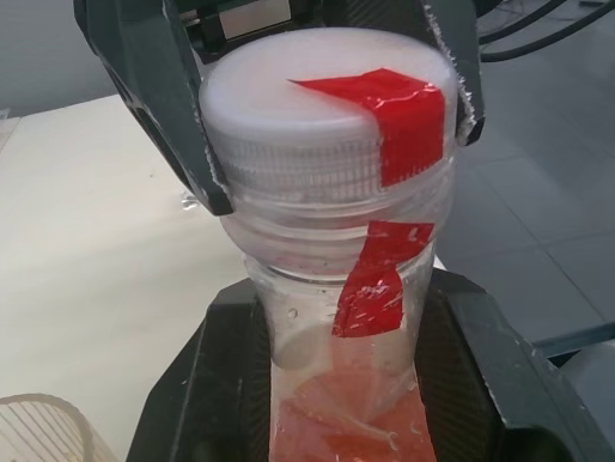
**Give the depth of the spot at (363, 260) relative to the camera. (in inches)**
2.6 in.

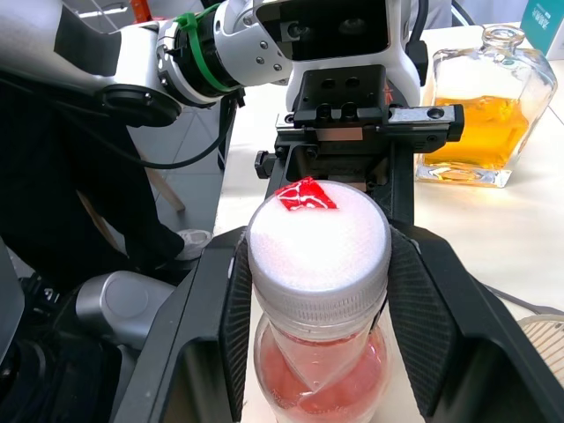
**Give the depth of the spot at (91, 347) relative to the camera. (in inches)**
14.6 in.

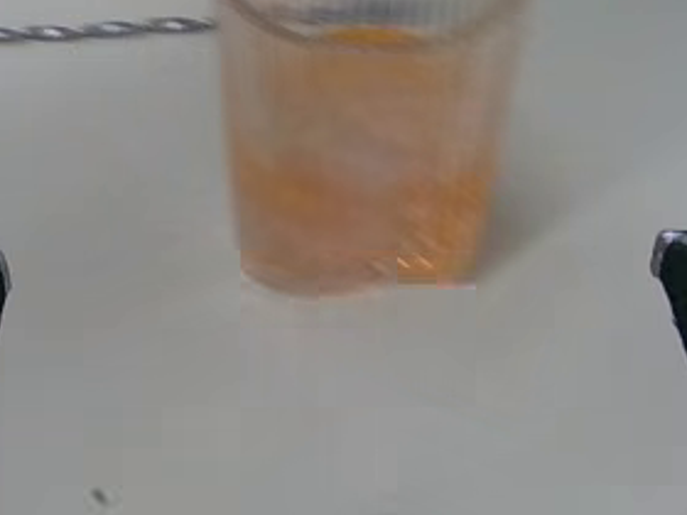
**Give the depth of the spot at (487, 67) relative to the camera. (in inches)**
8.2 in.

